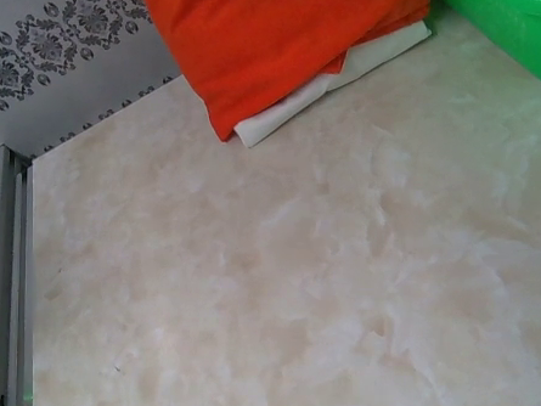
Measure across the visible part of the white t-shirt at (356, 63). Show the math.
Actual span ≈ 18.1 cm
Edges: (238, 137), (423, 22)
Apparent span = √((423 - 238)² + (137 - 22)²) = 218 px
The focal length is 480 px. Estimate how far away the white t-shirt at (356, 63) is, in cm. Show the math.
Depth = focal length · actual span / apparent span = 480 · 18.1 / 218 = 39.9 cm
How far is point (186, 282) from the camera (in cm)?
36.8
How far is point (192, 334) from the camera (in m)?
0.341
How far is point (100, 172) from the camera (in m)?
0.482
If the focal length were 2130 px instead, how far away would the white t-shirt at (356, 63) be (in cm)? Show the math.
Depth = focal length · actual span / apparent span = 2130 · 18.1 / 218 = 176.8 cm
